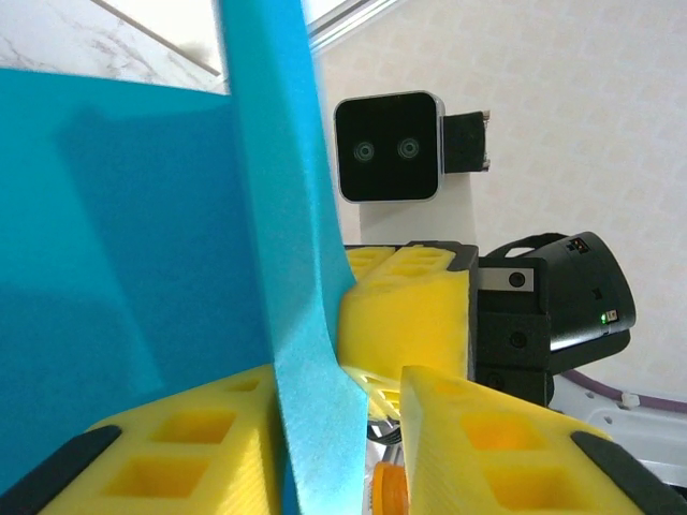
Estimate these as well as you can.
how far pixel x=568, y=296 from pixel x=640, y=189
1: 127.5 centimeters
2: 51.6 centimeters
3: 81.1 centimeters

2

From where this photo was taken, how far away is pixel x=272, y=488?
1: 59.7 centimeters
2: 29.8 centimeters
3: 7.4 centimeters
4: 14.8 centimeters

3

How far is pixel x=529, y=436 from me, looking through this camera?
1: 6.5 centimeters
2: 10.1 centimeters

1

